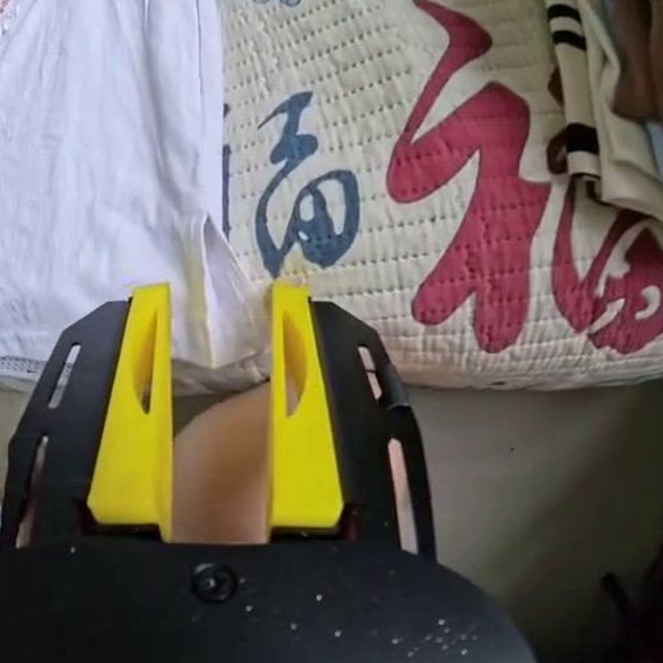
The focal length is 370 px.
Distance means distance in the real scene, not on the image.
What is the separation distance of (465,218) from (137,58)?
0.212m

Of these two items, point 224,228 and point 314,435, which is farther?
point 224,228

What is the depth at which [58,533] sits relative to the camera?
47 mm

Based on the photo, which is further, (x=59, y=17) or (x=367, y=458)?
(x=59, y=17)

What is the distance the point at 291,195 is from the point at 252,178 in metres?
0.023

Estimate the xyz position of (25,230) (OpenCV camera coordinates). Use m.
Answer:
(-0.203, -0.068, 0.186)

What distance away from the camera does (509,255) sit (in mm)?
162

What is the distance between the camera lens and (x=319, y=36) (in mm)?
159

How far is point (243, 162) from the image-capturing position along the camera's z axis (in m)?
0.172

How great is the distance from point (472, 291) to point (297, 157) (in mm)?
103

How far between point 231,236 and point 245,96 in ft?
0.256

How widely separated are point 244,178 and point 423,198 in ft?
0.283

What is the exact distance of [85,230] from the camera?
0.590 ft

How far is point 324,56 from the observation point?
0.161m

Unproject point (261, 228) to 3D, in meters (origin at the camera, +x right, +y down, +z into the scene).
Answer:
(-0.032, -0.050, 0.173)

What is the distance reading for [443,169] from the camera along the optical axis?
155 millimetres

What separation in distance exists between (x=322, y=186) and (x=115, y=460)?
0.145m

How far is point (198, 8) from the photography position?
0.545 feet

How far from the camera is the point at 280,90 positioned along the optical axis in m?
0.167

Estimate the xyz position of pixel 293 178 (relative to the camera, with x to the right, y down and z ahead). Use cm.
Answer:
(-1.6, -7.2, 16.7)

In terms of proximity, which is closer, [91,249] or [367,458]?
[367,458]
